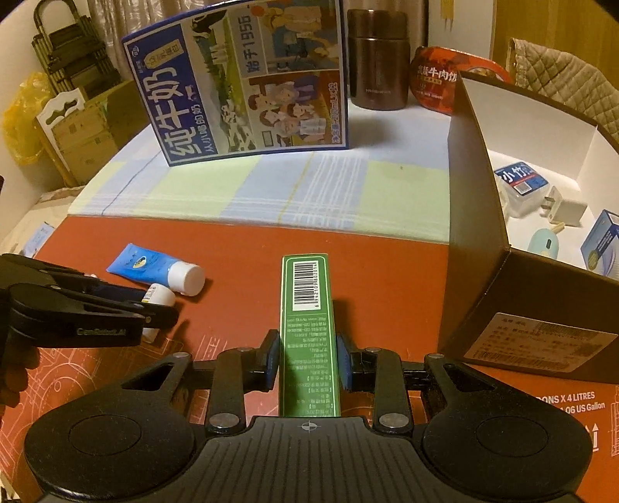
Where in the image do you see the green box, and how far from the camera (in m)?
(308, 329), 0.131 m

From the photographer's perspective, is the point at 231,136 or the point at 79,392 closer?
the point at 79,392

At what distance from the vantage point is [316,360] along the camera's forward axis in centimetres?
12.1

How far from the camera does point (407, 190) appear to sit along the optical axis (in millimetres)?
307

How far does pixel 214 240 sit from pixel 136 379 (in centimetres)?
23.3

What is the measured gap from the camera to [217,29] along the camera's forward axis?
23.5cm

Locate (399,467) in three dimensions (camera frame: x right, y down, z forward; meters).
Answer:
(0.017, 0.038, 0.043)

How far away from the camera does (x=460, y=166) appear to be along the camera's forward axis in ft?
0.791

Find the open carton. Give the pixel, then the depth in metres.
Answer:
(480, 232), 0.146 metres

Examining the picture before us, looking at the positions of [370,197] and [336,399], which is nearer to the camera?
[336,399]

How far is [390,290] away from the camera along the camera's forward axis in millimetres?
232

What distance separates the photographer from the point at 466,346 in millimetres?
163

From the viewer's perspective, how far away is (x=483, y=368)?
0.178m

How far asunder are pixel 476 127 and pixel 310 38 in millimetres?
210

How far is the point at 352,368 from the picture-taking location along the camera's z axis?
97 millimetres

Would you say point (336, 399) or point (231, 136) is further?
point (231, 136)

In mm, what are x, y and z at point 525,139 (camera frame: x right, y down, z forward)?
(318, -188, 304)

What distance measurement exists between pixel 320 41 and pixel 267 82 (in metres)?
0.082
